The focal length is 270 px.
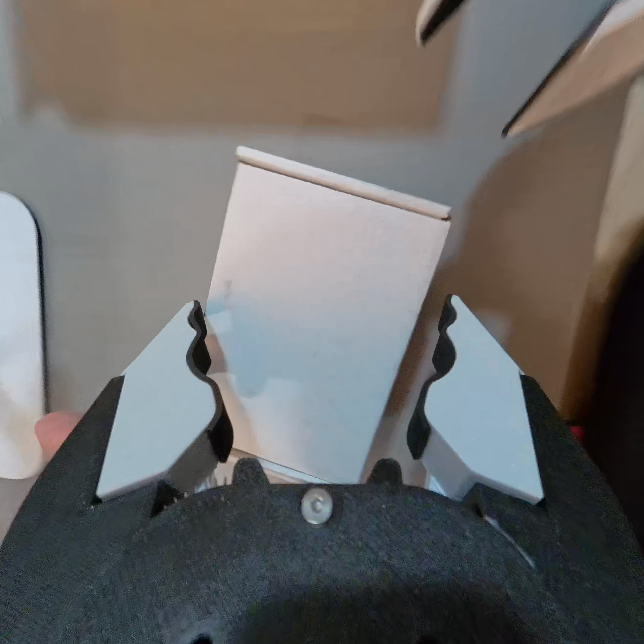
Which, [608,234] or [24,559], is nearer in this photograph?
[24,559]

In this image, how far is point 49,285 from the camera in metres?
0.205

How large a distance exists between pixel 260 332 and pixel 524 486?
0.114 meters

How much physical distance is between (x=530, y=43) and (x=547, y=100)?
134 millimetres

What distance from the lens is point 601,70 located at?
0.240ft

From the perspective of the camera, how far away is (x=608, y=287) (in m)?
0.191

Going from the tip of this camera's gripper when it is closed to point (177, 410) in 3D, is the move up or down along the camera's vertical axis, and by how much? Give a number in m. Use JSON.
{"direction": "down", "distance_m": 0.038}

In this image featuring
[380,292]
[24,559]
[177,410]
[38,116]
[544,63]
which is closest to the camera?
[24,559]

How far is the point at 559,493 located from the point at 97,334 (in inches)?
10.55

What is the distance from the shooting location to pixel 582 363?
18.8 centimetres

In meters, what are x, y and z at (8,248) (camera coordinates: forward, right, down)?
(0.200, -0.233, -0.055)

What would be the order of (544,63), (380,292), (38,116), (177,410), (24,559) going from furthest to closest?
(38,116)
(544,63)
(380,292)
(177,410)
(24,559)

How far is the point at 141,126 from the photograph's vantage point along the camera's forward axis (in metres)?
0.184

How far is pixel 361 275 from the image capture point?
5.14 inches

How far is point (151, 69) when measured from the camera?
17.8cm

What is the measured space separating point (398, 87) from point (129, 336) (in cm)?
25.0

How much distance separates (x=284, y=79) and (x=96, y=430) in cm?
21.1

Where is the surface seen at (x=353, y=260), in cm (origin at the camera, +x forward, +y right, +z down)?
(13.0, 1.5, -2.9)

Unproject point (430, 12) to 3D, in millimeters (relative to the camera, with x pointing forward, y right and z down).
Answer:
(88, 35, -101)

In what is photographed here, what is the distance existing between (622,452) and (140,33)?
469mm

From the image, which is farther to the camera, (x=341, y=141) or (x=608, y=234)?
(x=608, y=234)

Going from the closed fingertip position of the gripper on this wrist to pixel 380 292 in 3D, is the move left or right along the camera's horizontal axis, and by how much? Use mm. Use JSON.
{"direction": "right", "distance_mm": 28}

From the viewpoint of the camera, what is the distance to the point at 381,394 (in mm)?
137

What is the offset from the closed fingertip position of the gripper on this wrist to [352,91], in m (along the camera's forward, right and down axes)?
(0.016, 0.019, -0.130)

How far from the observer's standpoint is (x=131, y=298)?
0.656ft

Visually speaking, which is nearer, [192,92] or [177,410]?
[177,410]

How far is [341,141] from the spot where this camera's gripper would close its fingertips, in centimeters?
10.5
